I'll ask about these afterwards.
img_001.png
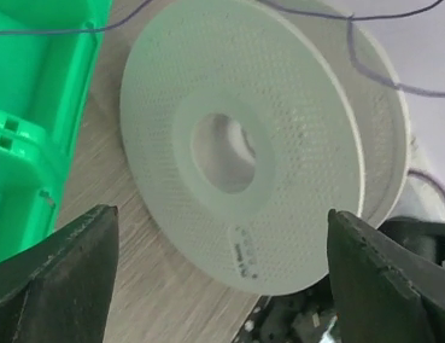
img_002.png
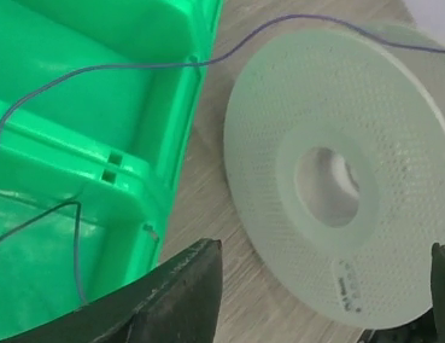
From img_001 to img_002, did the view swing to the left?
yes
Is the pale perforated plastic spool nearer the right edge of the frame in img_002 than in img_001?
yes
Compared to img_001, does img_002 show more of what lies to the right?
no
